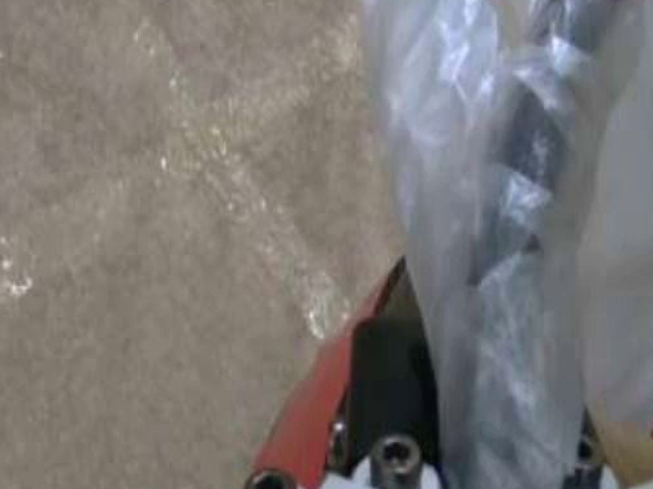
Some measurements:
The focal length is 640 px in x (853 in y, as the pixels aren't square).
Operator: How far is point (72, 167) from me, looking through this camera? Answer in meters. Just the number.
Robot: 0.539
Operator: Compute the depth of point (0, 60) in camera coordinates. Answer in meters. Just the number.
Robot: 0.567
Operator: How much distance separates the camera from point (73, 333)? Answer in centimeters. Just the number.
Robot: 48.3
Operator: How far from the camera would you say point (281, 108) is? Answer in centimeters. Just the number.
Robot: 61.6
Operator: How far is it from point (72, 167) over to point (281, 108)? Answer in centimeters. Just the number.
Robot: 18.8
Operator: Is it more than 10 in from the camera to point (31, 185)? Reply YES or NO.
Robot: YES
